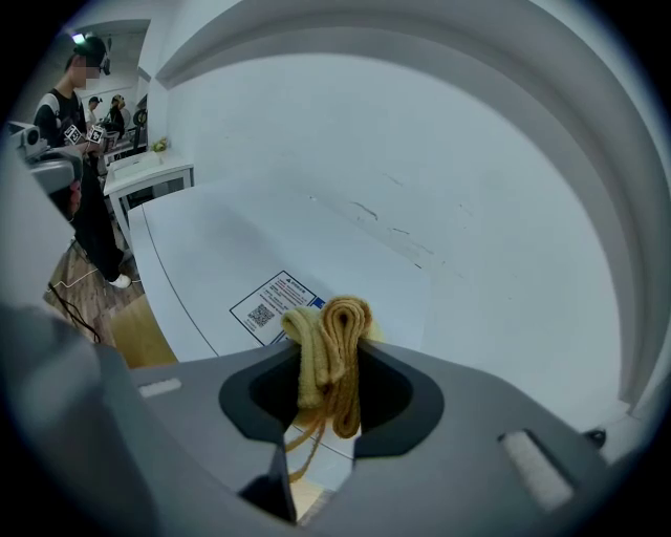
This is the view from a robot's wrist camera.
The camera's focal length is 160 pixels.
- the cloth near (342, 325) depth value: 9.8 cm
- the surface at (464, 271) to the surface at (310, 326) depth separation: 23.3 cm
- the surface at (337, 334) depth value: 9.4 cm
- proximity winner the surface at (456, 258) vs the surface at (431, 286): The surface at (456, 258)
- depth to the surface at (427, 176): 28.8 cm
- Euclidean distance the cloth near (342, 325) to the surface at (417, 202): 34.2 cm
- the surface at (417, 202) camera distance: 32.4 cm
